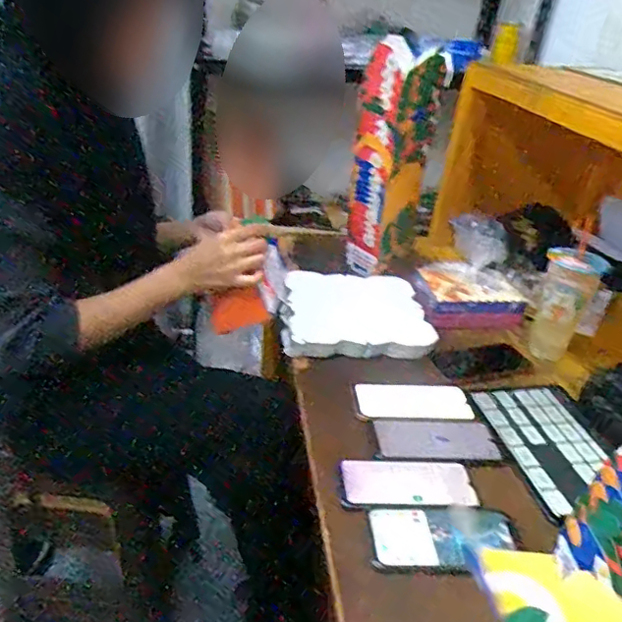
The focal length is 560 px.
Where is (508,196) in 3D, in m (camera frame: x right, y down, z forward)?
(0.436, -0.253, 1.296)

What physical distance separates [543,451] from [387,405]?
0.692 feet

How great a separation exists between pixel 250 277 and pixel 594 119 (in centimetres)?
46.6

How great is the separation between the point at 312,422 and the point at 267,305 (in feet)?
0.558

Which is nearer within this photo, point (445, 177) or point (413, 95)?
point (413, 95)

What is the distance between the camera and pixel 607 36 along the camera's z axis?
4.582ft

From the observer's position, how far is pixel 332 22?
1.855 m

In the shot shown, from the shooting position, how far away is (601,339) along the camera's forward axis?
1057mm

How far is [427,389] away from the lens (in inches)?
33.54

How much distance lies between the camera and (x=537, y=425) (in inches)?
31.79

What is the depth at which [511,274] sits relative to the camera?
113.2 cm

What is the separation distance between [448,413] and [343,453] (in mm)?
181

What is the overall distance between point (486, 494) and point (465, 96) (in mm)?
839

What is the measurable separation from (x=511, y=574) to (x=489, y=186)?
3.713 ft

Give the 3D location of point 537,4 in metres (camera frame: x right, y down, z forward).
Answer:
(0.622, -0.841, 1.639)

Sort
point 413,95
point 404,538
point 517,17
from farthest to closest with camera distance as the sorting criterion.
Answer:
point 517,17, point 413,95, point 404,538

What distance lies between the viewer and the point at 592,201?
124.8 cm

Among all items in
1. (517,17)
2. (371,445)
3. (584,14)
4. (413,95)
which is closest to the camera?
(371,445)

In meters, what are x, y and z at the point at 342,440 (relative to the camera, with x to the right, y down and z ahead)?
(0.041, 0.172, 0.741)

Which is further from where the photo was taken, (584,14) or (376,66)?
(584,14)

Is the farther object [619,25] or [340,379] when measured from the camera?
[619,25]

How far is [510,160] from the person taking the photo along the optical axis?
1.262m

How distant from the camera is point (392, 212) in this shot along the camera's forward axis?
1070 mm
